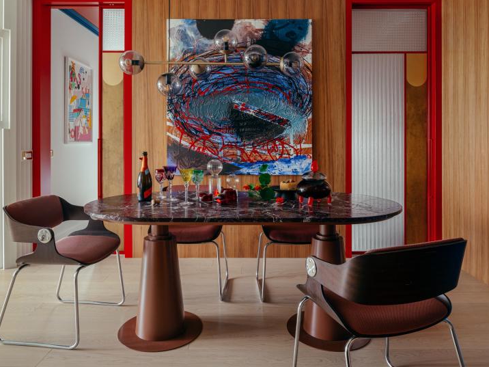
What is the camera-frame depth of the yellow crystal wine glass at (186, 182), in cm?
234.6
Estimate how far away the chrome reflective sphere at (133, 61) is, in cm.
240.4
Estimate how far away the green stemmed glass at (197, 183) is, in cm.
232.8
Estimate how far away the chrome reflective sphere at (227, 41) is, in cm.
235.2
